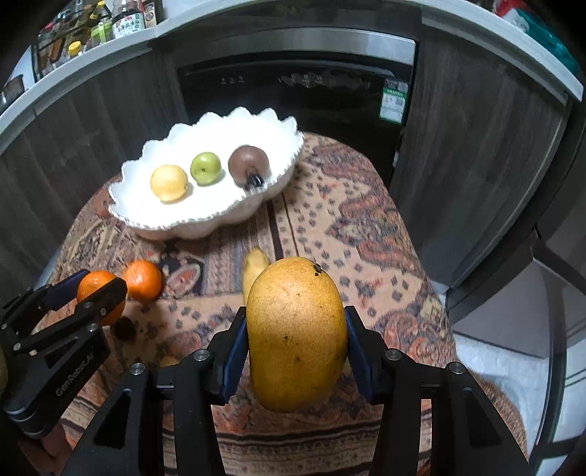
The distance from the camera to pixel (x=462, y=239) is 47.6 centimeters.
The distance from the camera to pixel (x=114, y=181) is 36.6 centimeters.
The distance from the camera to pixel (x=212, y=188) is 30.2 centimeters.
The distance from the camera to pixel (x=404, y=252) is 23.3 centimeters.
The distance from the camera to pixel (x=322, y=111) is 40.6 centimeters.
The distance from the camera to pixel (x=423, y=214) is 48.9 centimeters.
